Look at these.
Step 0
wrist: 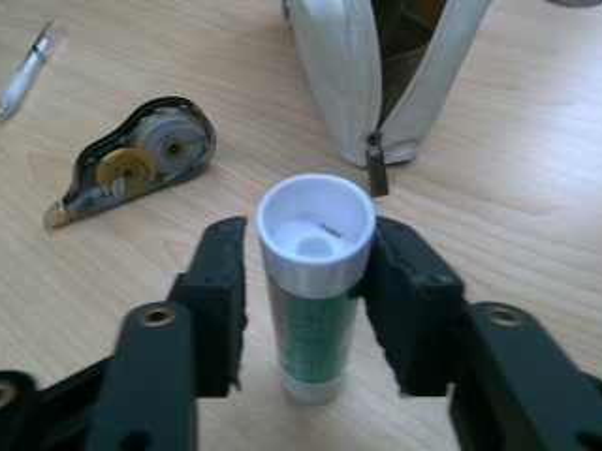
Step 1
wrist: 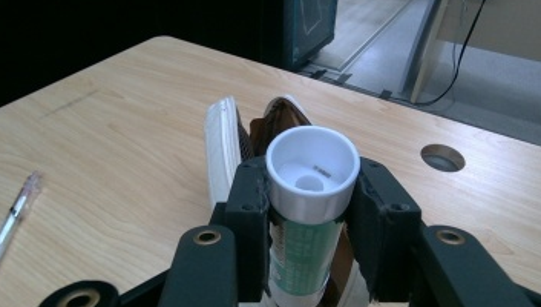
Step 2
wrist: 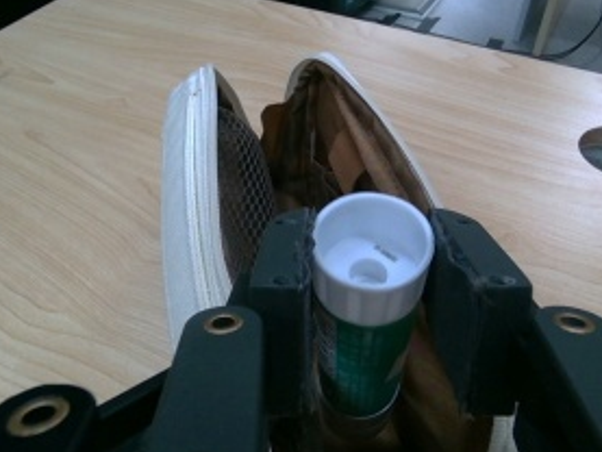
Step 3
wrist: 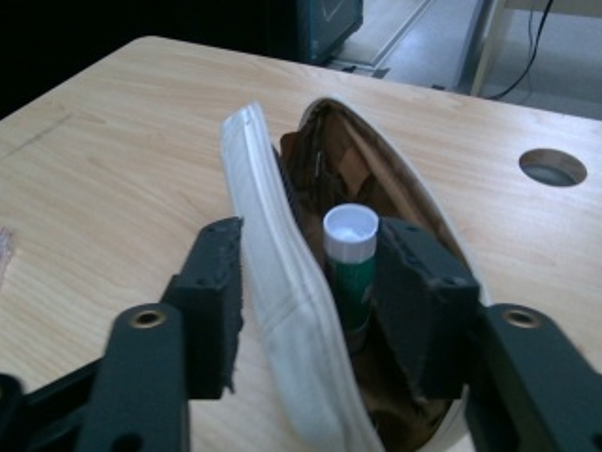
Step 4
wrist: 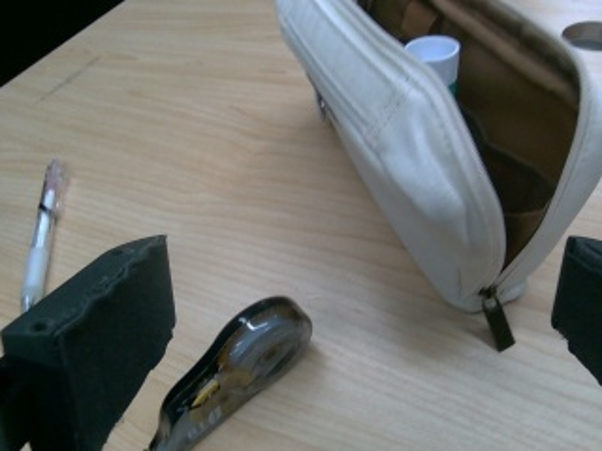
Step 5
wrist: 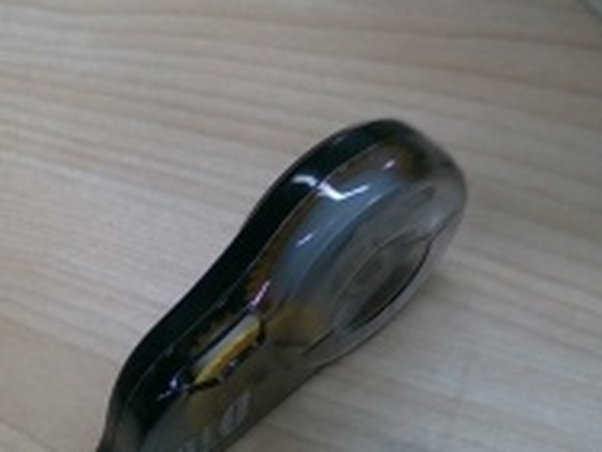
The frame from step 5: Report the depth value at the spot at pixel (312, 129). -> Approx. 17.8 centimeters.
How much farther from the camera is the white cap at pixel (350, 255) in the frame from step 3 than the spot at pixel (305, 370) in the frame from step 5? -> 5.0 centimeters.
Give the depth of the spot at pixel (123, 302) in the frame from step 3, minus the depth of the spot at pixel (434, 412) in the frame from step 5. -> 14.2 centimeters.
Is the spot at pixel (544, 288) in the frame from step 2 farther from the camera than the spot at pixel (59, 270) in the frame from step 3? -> Nope.
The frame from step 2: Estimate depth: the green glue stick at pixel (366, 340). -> Approx. 9.8 centimeters.
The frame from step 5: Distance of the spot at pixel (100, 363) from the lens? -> Approx. 14.8 centimeters.
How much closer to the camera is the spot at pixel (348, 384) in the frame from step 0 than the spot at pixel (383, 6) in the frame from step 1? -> 250.1 centimeters.
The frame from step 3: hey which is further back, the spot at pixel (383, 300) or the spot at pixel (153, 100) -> The spot at pixel (153, 100).
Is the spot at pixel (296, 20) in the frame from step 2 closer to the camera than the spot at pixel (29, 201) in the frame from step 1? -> Nope.
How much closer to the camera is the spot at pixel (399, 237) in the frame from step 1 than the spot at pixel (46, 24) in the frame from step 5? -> 14.0 centimeters.
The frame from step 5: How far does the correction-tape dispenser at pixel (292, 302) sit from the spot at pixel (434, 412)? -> Approx. 4.1 centimeters.
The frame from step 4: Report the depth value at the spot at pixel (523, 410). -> Approx. 17.1 centimeters.
